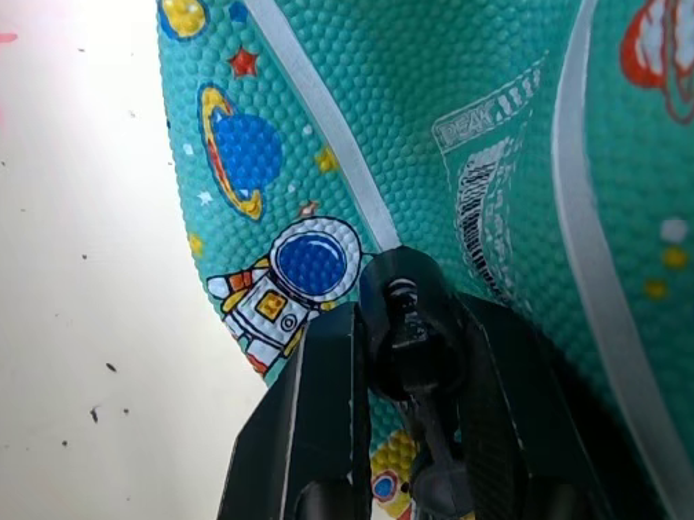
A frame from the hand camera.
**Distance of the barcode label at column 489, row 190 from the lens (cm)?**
Around 9.1 cm.

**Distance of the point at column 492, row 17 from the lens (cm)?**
Around 9.3 cm.

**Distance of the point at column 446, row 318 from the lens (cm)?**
Around 8.4 cm.

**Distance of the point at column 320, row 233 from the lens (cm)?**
Around 10.7 cm.

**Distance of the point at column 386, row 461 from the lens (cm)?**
Around 10.3 cm.

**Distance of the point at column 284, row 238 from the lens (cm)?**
Around 10.6 cm.

